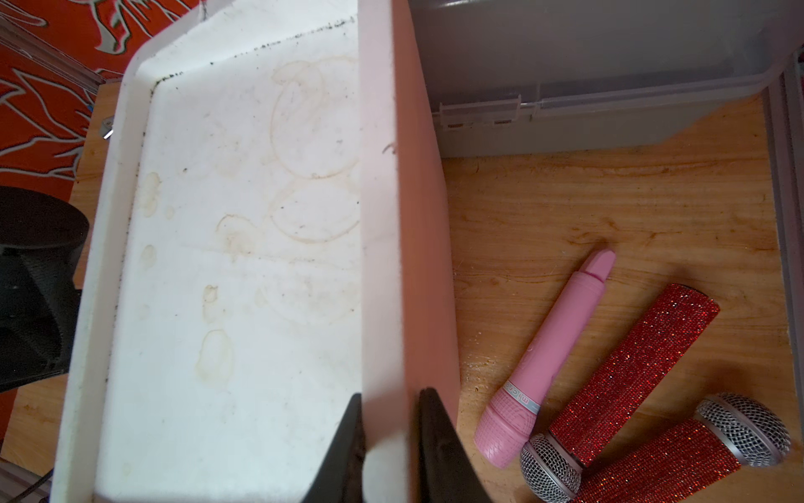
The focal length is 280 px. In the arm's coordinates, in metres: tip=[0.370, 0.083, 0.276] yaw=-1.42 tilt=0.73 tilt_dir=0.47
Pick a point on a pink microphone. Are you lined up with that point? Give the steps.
Pink microphone: pixel (506, 423)
Spot straight below the gripper: (397, 406)
Gap right in the picture: about 0.051 m
Gap up in the picture: about -0.069 m
Picture right, in the arm's axes = (cos(yaw), sin(yaw)) = (cos(-1.42), sin(-1.42)) = (0.150, -0.989)
Picture up, in the arm's axes = (-sin(yaw), cos(yaw)) = (0.989, 0.150)
Move = gap right * picture right + gap up * picture up = 0.051 * (0.150, -0.989) + (-0.069) * (0.989, 0.150) = (-0.061, -0.061) m
Goal = tip + move = (0.370, 0.083) + (-0.061, -0.061) = (0.309, 0.022) m
Distance to move = sqrt((-0.061)^2 + (-0.061)^2) = 0.086 m
Lined up (within 0.02 m)? 0.086 >= 0.02, so no
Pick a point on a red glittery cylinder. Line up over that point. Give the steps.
Red glittery cylinder: pixel (682, 311)
Spot straight below the gripper: (397, 406)
Gap right in the picture: about 0.210 m
Gap up in the picture: about 0.033 m
Picture right, in the arm's axes = (cos(yaw), sin(yaw)) = (cos(-1.42), sin(-1.42)) = (0.150, -0.989)
Picture up, in the arm's axes = (-sin(yaw), cos(yaw)) = (0.989, 0.150)
Move = gap right * picture right + gap up * picture up = 0.210 * (0.150, -0.989) + 0.033 * (0.989, 0.150) = (0.064, -0.203) m
Goal = tip + move = (0.370, 0.083) + (0.064, -0.203) = (0.434, -0.120) m
Distance to move = sqrt(0.064^2 + (-0.203)^2) = 0.213 m
Lined up before the move (within 0.02 m)? 0.213 >= 0.02, so no
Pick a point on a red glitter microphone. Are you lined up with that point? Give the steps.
Red glitter microphone: pixel (721, 444)
Spot straight below the gripper: (397, 406)
Gap right in the picture: about 0.221 m
Gap up in the picture: about -0.069 m
Picture right, in the arm's axes = (cos(yaw), sin(yaw)) = (cos(-1.42), sin(-1.42)) = (0.150, -0.989)
Picture up, in the arm's axes = (-sin(yaw), cos(yaw)) = (0.989, 0.150)
Move = gap right * picture right + gap up * picture up = 0.221 * (0.150, -0.989) + (-0.069) * (0.989, 0.150) = (-0.035, -0.229) m
Goal = tip + move = (0.370, 0.083) + (-0.035, -0.229) = (0.335, -0.146) m
Distance to move = sqrt((-0.035)^2 + (-0.229)^2) = 0.232 m
Lined up (within 0.02 m)? 0.232 >= 0.02, so no
